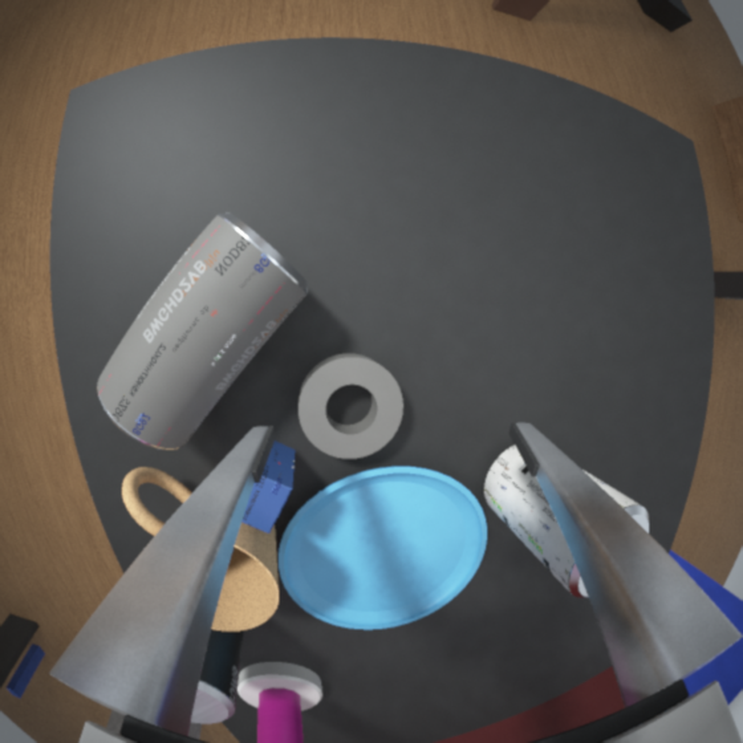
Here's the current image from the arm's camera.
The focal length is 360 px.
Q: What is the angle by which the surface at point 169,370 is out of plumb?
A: 79 degrees
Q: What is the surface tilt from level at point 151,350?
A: 12 degrees
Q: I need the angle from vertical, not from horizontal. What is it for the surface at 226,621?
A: 4 degrees
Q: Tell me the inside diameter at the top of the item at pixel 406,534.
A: 16 centimetres
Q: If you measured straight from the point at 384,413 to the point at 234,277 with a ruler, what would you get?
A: 12 centimetres
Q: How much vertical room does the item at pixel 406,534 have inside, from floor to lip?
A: 1 centimetre
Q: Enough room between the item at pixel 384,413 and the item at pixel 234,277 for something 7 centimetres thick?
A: no
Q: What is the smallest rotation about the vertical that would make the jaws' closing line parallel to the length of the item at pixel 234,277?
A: 47 degrees
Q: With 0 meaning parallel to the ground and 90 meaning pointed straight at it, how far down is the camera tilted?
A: 76 degrees
